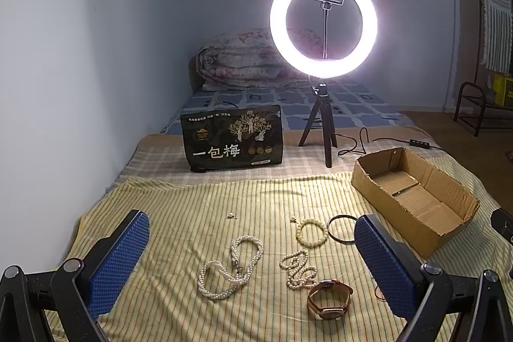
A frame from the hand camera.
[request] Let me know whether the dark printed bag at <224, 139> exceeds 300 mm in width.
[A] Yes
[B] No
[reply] [B]
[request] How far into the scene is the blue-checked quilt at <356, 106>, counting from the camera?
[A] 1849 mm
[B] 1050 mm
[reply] [B]
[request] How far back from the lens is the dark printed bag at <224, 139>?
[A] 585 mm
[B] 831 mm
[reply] [A]
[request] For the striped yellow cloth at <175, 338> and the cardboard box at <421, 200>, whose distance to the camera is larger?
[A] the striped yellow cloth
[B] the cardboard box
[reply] [B]
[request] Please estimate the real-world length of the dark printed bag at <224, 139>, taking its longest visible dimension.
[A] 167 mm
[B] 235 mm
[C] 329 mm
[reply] [B]
